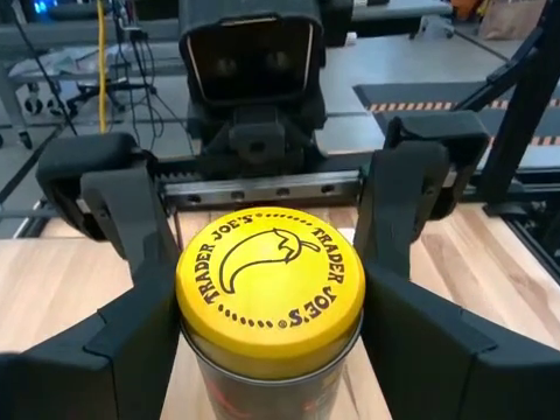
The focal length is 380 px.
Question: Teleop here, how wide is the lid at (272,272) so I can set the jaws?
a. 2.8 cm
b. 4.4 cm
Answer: b

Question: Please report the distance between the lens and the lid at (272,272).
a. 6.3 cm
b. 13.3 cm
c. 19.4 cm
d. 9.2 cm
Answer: d

